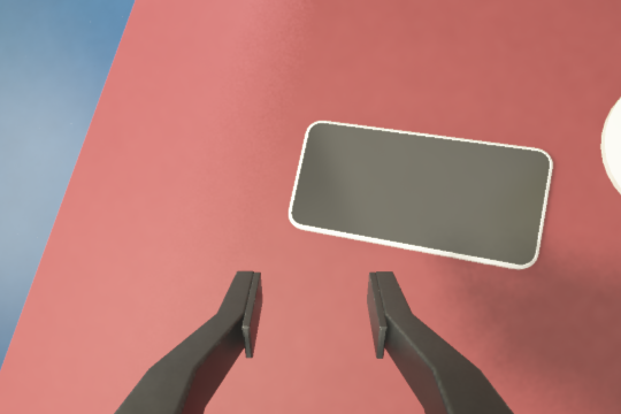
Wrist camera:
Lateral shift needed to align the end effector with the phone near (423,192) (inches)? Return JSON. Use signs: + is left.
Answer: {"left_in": -2.5}
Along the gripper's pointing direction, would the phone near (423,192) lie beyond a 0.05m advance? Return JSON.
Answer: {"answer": true}
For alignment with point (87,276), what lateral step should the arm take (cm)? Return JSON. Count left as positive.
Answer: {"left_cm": 15.5}
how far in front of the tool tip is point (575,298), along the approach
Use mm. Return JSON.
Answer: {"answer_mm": 81}
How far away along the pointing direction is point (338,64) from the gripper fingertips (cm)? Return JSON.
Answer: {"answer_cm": 19.3}
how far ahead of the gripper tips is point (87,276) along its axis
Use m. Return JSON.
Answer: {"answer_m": 0.130}
